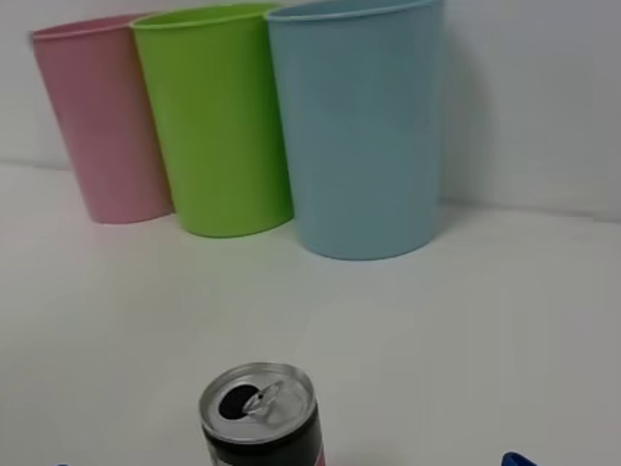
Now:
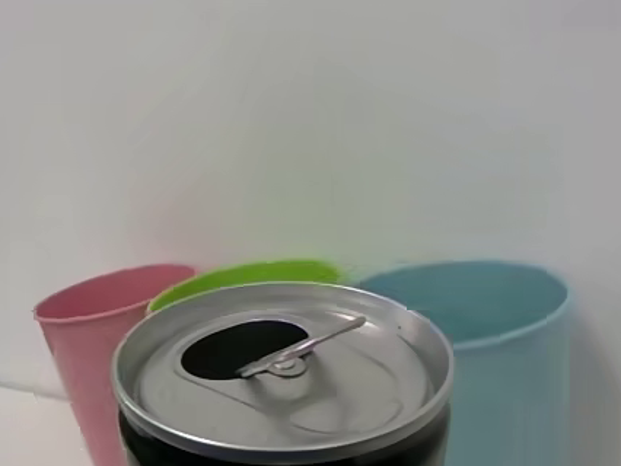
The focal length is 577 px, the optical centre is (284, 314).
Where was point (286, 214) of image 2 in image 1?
out of view
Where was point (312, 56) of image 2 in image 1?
out of view
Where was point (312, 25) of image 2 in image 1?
out of view
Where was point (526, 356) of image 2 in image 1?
[408, 26]
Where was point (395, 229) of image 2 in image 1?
out of view
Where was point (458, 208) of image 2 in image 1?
out of view
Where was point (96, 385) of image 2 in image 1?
[84, 98]
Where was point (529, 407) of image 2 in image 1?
[409, 70]
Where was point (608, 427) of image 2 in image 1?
[477, 133]
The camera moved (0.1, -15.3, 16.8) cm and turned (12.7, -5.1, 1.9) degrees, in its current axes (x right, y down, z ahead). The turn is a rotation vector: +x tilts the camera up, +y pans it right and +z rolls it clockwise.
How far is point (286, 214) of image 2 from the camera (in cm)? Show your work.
Same point in image 1: out of view, so can't triangulate
Estimated depth ≈ 53.4 cm
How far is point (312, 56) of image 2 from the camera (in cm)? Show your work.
Same point in image 1: out of view, so can't triangulate
Estimated depth ≈ 46.1 cm
